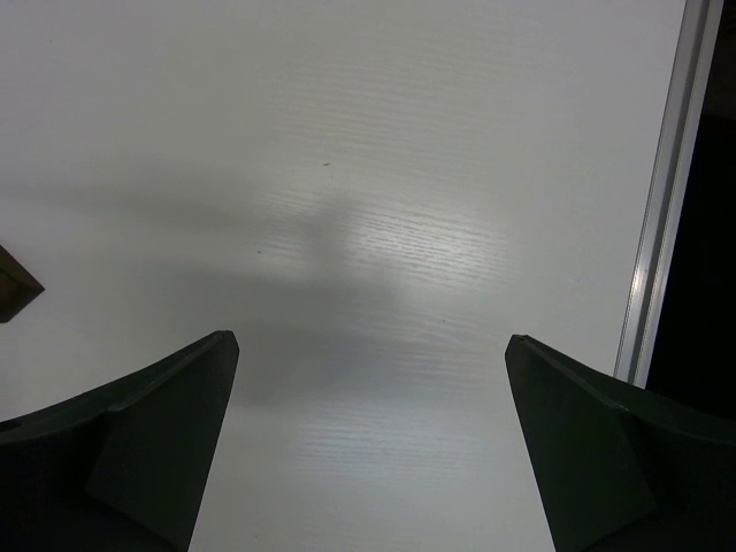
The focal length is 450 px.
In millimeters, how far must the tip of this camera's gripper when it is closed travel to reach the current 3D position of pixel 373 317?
122

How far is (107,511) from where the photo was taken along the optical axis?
79mm

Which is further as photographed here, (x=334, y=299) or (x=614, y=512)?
(x=334, y=299)

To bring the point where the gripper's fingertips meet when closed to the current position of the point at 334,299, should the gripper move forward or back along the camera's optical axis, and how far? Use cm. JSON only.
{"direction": "forward", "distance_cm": 11.9}

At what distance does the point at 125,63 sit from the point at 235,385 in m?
0.189

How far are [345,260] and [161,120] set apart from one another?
128mm

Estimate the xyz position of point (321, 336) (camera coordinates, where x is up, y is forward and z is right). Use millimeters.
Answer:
(-32, 269, -33)

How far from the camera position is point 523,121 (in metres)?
0.269

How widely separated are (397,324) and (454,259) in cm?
5.3

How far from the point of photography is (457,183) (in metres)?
0.269

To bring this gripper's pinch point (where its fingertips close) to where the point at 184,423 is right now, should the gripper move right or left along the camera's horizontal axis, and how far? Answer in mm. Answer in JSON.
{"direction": "left", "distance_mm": 44}

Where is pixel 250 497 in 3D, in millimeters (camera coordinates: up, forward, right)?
(-132, 274, -77)

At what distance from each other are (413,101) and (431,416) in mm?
190

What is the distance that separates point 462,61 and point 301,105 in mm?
97

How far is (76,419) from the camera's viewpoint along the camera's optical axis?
0.257 feet

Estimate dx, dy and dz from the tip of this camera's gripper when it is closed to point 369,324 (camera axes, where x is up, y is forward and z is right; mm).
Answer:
(-4, 123, -1)

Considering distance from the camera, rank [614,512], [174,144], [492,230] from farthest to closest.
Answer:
[492,230]
[174,144]
[614,512]

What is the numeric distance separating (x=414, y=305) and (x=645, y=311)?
152mm

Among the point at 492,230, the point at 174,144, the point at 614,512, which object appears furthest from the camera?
the point at 492,230

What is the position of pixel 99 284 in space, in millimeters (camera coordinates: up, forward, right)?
(-2, 253, -156)

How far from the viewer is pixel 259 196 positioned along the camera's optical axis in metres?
0.257

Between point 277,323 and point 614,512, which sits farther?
point 277,323

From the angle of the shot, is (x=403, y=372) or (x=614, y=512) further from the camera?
(x=403, y=372)

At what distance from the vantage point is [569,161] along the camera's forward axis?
27.5 centimetres

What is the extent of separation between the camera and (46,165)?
9.60 inches

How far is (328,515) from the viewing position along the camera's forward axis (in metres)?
0.280

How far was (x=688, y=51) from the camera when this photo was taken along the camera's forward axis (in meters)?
0.278
